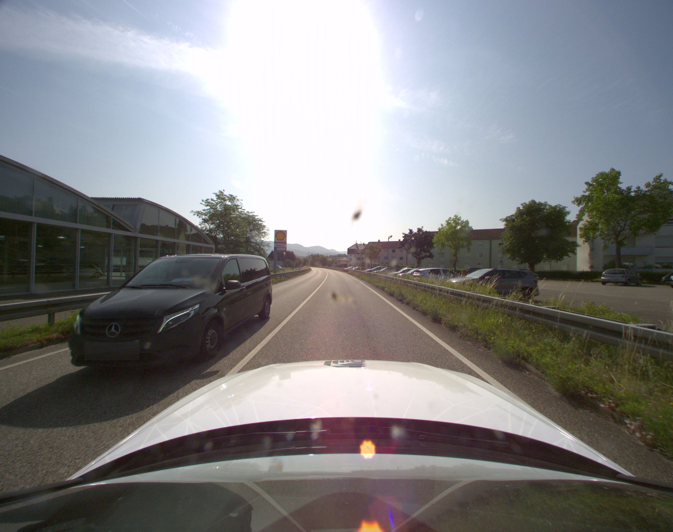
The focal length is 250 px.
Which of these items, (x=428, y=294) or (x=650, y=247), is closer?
(x=428, y=294)

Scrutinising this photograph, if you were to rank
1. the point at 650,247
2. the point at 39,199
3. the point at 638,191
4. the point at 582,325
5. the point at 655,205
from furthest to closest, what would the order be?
the point at 650,247, the point at 638,191, the point at 655,205, the point at 39,199, the point at 582,325

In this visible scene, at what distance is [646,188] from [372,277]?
2930 centimetres

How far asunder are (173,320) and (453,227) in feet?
140

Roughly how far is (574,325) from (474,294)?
2.47m

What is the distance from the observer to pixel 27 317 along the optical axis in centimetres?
511

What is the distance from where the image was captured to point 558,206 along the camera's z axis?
129 feet

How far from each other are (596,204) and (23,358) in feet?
124

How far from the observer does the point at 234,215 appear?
2347 inches

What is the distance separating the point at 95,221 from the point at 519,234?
5395 centimetres

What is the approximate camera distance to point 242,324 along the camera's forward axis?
556cm

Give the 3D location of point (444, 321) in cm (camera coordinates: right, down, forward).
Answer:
(253, 138, 621)

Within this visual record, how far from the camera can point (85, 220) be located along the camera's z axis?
15419mm

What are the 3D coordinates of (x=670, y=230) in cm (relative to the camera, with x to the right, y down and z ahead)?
(4183, -423, 3203)

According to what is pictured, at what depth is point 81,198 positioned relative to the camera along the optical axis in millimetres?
15074

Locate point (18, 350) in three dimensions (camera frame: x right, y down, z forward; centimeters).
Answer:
(-587, 155, 458)

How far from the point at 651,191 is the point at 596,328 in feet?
115

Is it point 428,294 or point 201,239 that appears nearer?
point 428,294

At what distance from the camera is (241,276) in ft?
19.1

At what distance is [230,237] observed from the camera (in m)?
51.3

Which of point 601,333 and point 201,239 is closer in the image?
point 601,333

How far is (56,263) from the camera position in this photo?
30.4m

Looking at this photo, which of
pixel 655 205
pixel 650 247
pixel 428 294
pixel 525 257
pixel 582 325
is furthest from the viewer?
pixel 525 257
